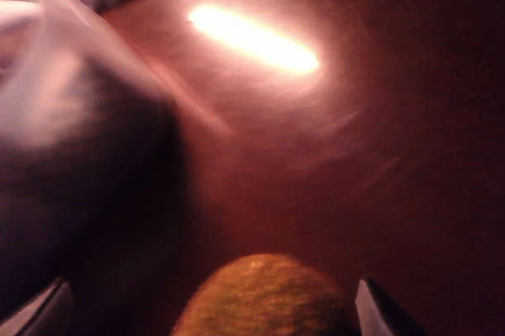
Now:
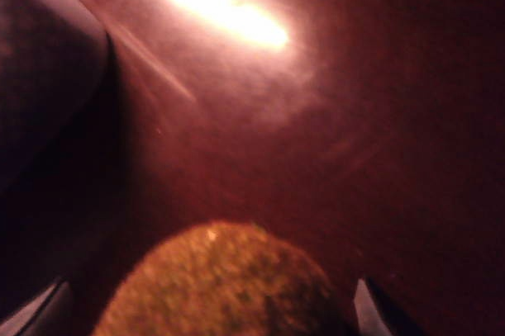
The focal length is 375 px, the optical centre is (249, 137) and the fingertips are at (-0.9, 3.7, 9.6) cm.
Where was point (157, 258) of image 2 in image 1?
[215, 281]
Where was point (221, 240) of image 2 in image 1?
[261, 267]
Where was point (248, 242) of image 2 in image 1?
[281, 268]
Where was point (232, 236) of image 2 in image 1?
[269, 264]
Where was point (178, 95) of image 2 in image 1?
[224, 142]
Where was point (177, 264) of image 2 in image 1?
[230, 285]
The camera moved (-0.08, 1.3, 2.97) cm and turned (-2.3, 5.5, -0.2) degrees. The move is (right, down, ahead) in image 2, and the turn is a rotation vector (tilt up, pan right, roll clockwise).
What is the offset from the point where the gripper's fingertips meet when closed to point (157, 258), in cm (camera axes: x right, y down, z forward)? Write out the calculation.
Same point in image 1: (215, 281)
Lens distortion: small
Without the rotation = (215, 281) rotated by (2.3, -5.5, 0.2) degrees = (179, 266)
Parallax in x = 179 - 157 = 22 px
Pixels from centre = 179 - 249 = -70 px
Depth = (focal length × move right - pixels from centre × move ahead) / parallax = (375 × (-0.08) - (-70) × 2.97) / 22 = (-30 - (-207.9)) / 22 = 177.9 / 22 = 8.1 cm
Right of the camera = (x - centre x) × depth / focal length = (157 - 249) × 8.1 / 375 = -2.0 cm
Down from the camera = (y - centre y) × depth / focal length = (258 - 137) × 8.1 / 375 = 2.6 cm
From the fingertips = (right, down, depth) - fingertips = (-2.0, 2.6, 8.1) - (-0.9, 3.7, 9.6) = (-1.1, -1.1, -1.5) cm
Would closing now pinch that exact spot? maybe
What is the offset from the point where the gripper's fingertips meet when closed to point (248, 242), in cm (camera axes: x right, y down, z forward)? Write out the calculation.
Same point in image 1: (281, 268)
Lens distortion: small
Without the rotation = (281, 268) rotated by (2.3, -5.5, 0.2) degrees = (244, 251)
Parallax in y = 251 - 242 = 9 px, too small to triangulate
Depth ≈ 7.9 cm
Right of the camera = (x - centre x) × depth / focal length = (248 - 249) × 7.9 / 375 = 0.0 cm
Down from the camera = (y - centre y) × depth / focal length = (242 - 137) × 7.9 / 375 = 2.2 cm
From the fingertips = (right, down, depth) - fingertips = (0.0, 2.2, 7.9) - (-0.9, 3.7, 9.6) = (0.9, -1.5, -1.7) cm
Would closing now pinch that exact spot? no
